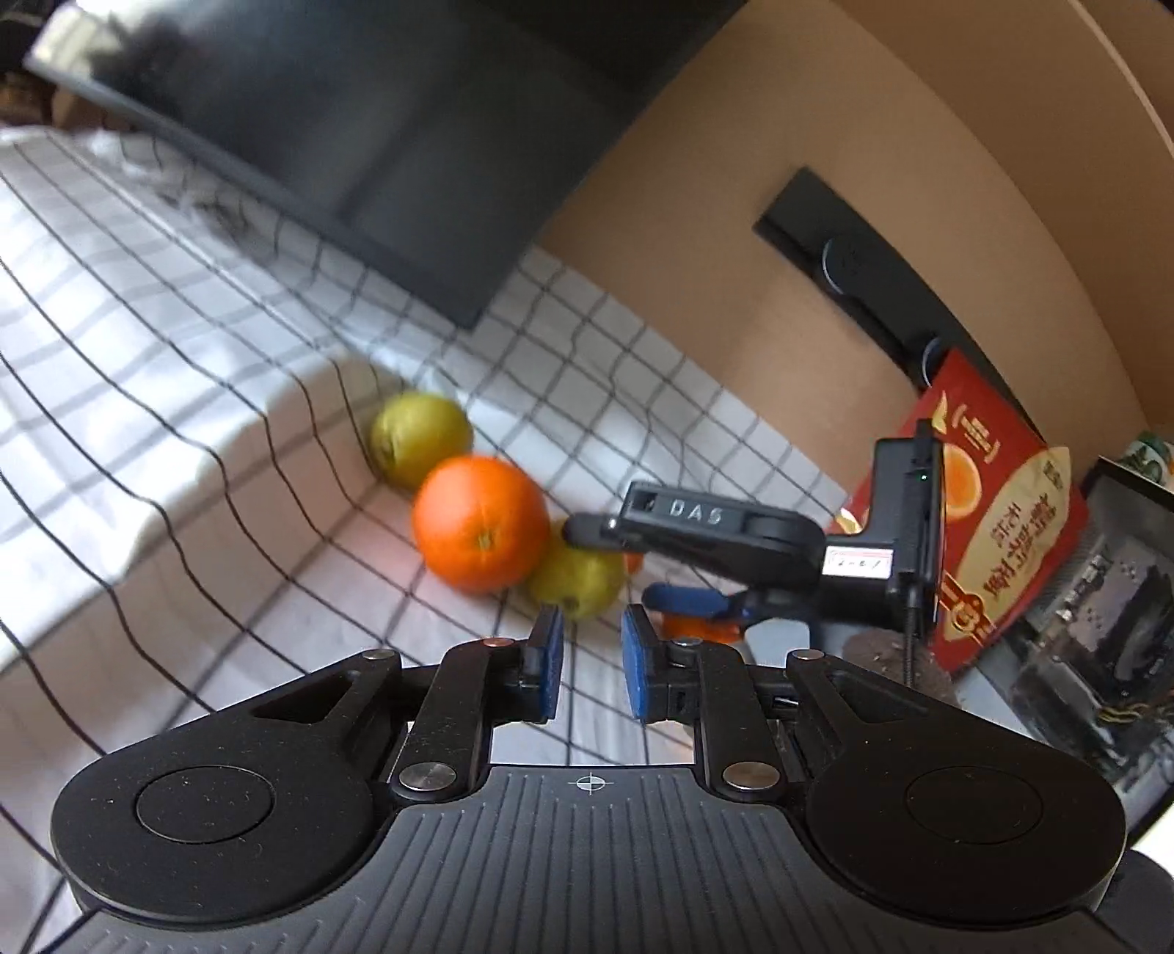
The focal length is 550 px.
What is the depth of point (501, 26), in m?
0.29
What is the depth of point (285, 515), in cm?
22.4
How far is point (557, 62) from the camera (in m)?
0.30
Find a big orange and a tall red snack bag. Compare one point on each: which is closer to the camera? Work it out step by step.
Big orange: pixel (478, 514), depth ≈ 24.6 cm
Tall red snack bag: pixel (1017, 514), depth ≈ 42.5 cm
Depths: 24.6 < 42.5
Closer to the camera: big orange
